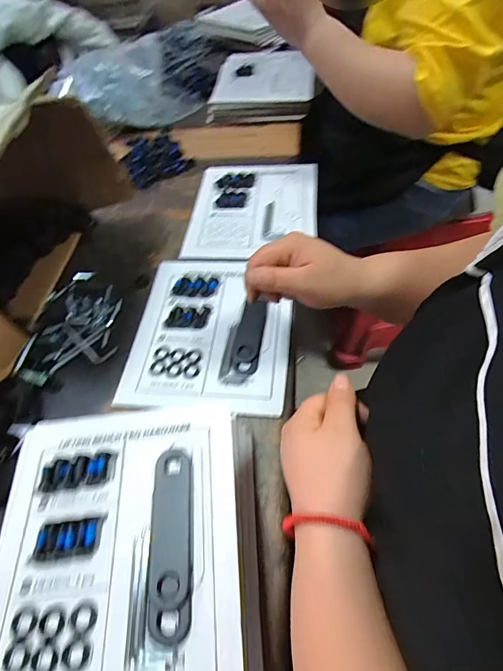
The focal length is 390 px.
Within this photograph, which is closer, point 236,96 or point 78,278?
point 78,278

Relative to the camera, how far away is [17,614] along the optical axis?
28.0 centimetres

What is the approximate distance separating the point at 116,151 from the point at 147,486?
649 mm

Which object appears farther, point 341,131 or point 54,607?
point 341,131

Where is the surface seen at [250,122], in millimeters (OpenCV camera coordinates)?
(-3, -425, 769)

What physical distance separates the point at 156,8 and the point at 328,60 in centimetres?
92.7

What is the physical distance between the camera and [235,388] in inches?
16.86

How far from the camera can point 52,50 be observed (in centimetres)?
86.1

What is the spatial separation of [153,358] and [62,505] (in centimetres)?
18.7

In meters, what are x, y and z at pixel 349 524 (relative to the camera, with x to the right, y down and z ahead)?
(0.058, 0.110, 0.226)

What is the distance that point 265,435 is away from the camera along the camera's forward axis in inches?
15.51

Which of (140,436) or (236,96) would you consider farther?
(236,96)

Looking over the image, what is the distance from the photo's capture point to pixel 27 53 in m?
0.849

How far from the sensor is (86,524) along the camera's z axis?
12.03 inches

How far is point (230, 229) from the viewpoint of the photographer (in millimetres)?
588

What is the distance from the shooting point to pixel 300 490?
0.798 ft

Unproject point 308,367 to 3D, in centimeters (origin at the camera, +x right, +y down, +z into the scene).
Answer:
(18.9, 10.6, 126.7)

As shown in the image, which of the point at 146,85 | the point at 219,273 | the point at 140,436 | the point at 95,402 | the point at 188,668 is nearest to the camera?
the point at 188,668

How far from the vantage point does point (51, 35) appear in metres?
0.840

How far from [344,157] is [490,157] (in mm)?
275

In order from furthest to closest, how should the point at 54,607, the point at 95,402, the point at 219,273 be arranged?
1. the point at 219,273
2. the point at 95,402
3. the point at 54,607

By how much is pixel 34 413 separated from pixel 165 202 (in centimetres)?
38.8

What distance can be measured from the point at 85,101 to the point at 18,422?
63.3cm
